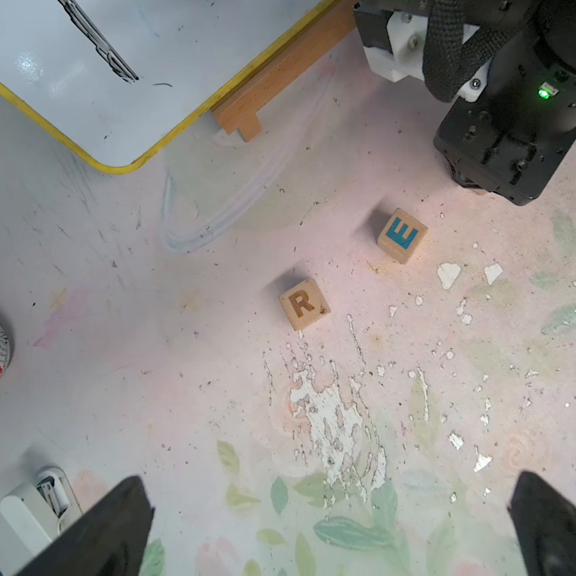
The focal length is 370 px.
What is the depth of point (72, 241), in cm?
36.0
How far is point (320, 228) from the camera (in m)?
0.326
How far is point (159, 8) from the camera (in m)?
0.241
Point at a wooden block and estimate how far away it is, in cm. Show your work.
Pixel: (302, 301)
Opposite edges: (286, 315), (321, 294)
Size in pixels = sqrt((321 - 286)^2 + (315 - 294)^2) = 41 px
Real size: about 3.2 cm
Distance from the camera = focal length * real size / size in pixels = 370 * 3.2 / 41 = 28.9 cm
